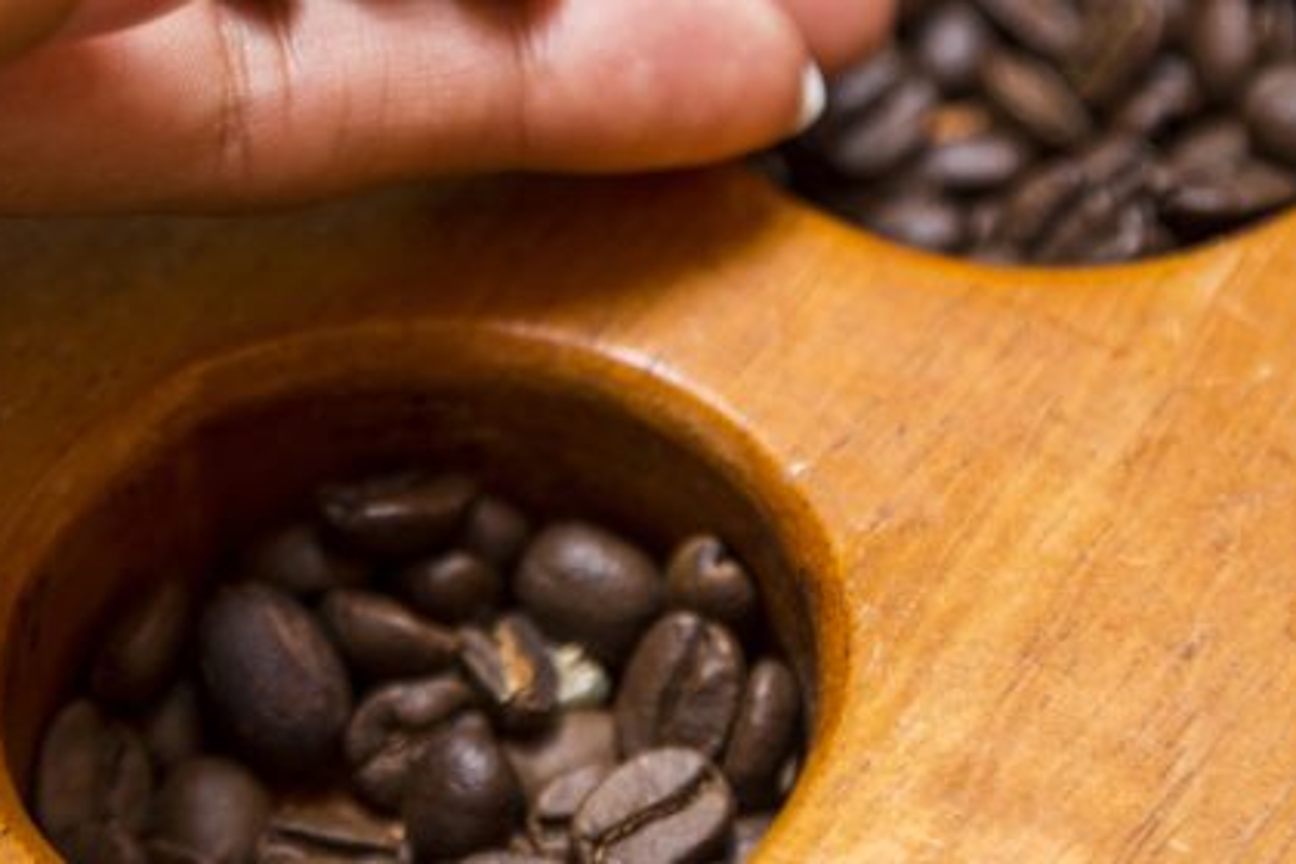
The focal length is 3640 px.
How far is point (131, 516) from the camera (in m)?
0.250
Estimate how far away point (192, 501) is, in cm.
25.3
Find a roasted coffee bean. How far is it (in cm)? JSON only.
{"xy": [273, 677], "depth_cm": 24.5}
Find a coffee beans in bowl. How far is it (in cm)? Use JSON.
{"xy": [430, 692], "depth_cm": 24.6}
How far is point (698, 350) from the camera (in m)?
0.251
